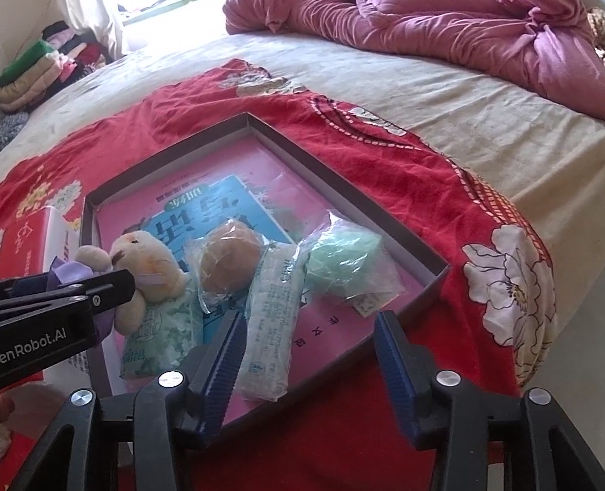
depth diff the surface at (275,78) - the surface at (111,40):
-122.7 centimeters.
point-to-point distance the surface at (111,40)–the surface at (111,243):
250.5 centimeters.
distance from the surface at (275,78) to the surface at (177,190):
32.1 centimeters.
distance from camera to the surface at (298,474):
14.0 centimeters.
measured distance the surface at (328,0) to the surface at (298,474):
98.1 centimeters.
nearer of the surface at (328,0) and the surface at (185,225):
The surface at (185,225).
